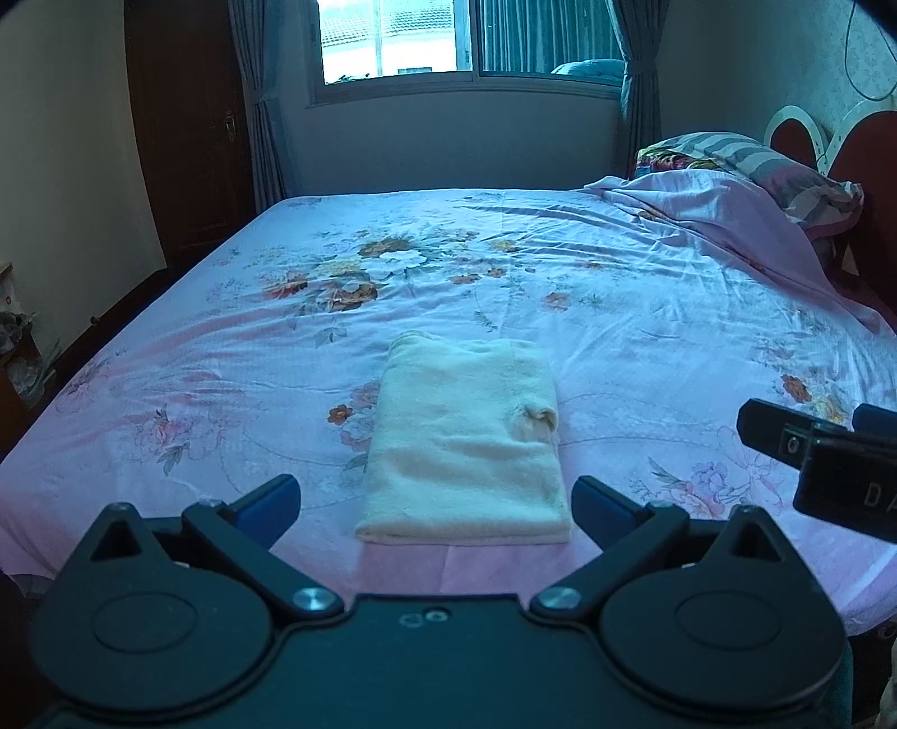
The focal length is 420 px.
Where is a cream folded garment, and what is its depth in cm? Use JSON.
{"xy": [465, 442], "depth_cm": 39.4}
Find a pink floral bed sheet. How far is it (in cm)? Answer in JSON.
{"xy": [644, 313], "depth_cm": 62.9}
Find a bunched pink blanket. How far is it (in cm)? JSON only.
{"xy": [723, 219], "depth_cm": 79.5}
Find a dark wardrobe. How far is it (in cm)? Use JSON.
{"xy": [185, 140], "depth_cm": 185.2}
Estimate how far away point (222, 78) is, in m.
1.625
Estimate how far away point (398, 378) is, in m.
0.467
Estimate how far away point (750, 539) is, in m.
0.071
